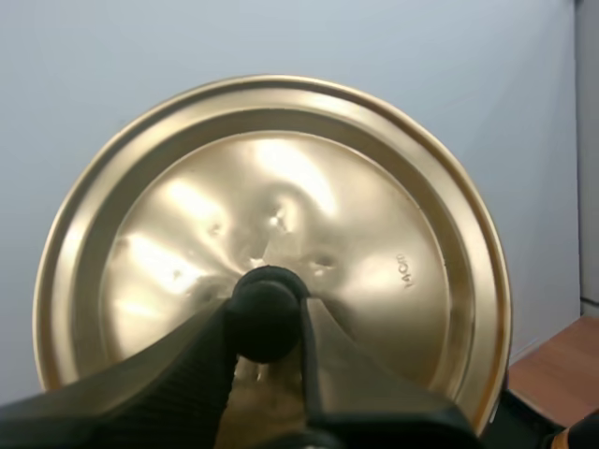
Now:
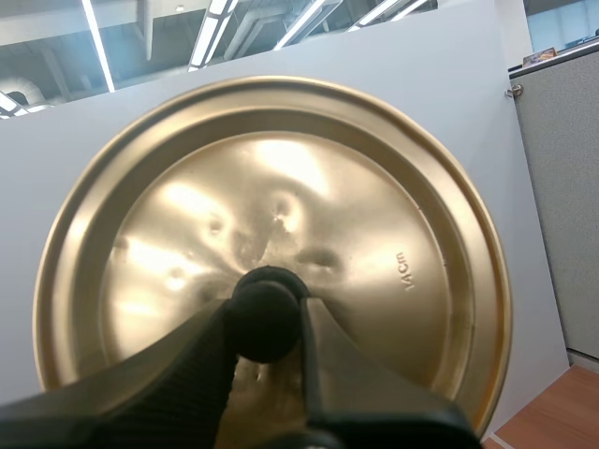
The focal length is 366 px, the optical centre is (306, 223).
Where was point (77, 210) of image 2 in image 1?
moved
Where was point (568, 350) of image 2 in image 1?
[582, 299]
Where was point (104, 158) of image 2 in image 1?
moved
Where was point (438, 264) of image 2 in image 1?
moved
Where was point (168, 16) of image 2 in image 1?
out of view
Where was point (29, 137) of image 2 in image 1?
out of view
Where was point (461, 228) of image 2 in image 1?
moved
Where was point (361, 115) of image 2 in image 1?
moved
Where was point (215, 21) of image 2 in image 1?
out of view
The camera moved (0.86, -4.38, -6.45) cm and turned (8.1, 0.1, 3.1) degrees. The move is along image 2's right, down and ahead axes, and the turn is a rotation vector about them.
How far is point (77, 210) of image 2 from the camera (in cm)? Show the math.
Same point in image 1: it moved, so can't triangulate
Estimated depth ≈ 14.5 cm
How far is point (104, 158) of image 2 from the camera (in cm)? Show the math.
Same point in image 1: it moved, so can't triangulate
Estimated depth ≈ 14.7 cm
